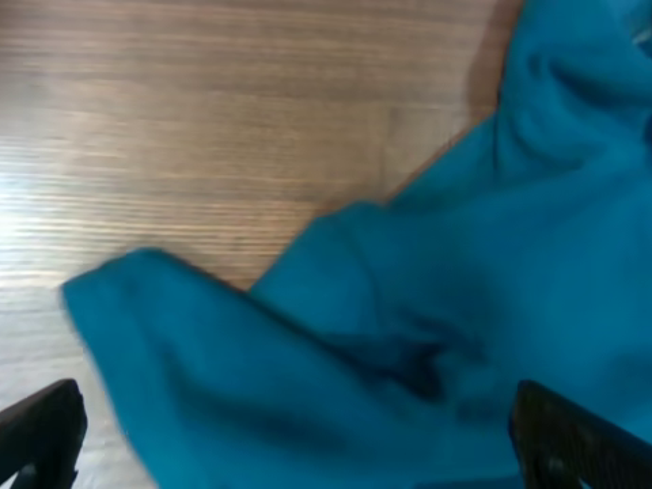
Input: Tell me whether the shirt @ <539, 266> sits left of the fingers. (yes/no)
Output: No.
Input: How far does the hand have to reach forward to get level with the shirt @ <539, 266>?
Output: 147 mm or so.
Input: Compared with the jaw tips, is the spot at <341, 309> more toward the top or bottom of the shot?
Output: The spot at <341, 309> is nearer the top of the shot than the jaw tips.
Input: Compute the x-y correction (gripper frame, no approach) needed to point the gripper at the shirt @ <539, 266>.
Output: It's 135 mm right and 48 mm down in the gripper's frame.
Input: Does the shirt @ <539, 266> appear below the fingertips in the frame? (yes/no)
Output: No.
